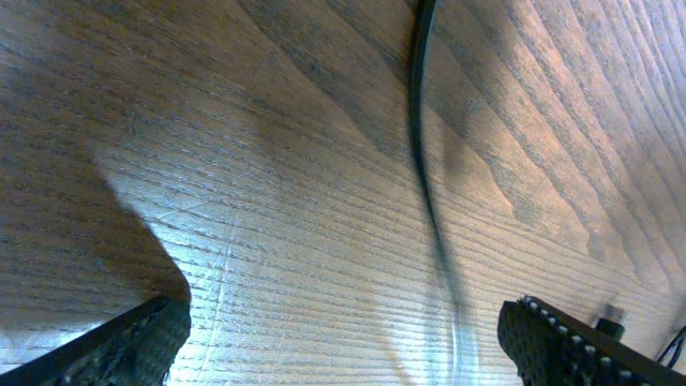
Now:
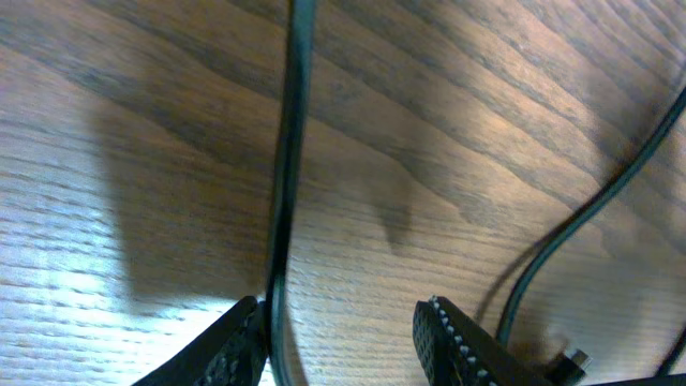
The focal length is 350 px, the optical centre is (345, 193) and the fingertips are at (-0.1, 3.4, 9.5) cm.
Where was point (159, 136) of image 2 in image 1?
[345, 124]
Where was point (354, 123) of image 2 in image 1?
[471, 132]
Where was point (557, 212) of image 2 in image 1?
[568, 217]
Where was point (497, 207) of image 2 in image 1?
[536, 209]
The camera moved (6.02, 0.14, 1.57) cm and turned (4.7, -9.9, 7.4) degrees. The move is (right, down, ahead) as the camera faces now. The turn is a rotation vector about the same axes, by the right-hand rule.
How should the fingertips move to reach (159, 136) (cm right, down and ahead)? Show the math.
Same point in image 1: (345, 124)
Lens distortion: small
With the camera's turn undone = (345, 124) rotated by (-4.7, 9.9, -7.4) degrees = (398, 149)
Disparity in x = 398 - 159 = 239 px
Pixels from centre = 398 - 345 = 53 px
Depth = (focal length · move right - pixels from centre · move ahead) / disparity = (350 · 6.02 - 53 · 1.57) / 239 = (2107 - 83.21) / 239 = 2023.79 / 239 = 8.5 cm
Right of the camera = (x - centre x) · depth / focal length = (159 - 345) · 8.5 / 350 = -4.5 cm
Down from the camera = (y - centre y) · depth / focal length = (136 - 193) · 8.5 / 350 = -1.4 cm
From the fingertips = (right, down, depth) - fingertips = (-4.5, -1.4, 8.5) - (-0.1, 3.4, 9.5) = (-4.4, -4.8, -1.0) cm
If I closed now, would that point be between the fingertips? no
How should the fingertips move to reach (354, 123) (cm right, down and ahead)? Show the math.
Same point in image 1: (471, 132)
Lens distortion: small
With the camera's turn undone = (471, 132) rotated by (-4.7, 9.9, -7.4) degrees = (534, 137)
Disparity in x = 534 - 354 = 180 px
Pixels from centre = 534 - 345 = 189 px
Depth = (focal length · move right - pixels from centre · move ahead) / disparity = (350 · 6.02 - 189 · 1.57) / 180 = (2107 - 296.73) / 180 = 1810.27 / 180 = 10.1 cm
Right of the camera = (x - centre x) · depth / focal length = (354 - 345) · 10.1 / 350 = 0.3 cm
Down from the camera = (y - centre y) · depth / focal length = (123 - 193) · 10.1 / 350 = -2.0 cm
From the fingertips = (right, down, depth) - fingertips = (0.3, -2.0, 10.1) - (-0.1, 3.4, 9.5) = (0.4, -5.4, 0.6) cm
If I closed now, would that point be between the fingertips? no
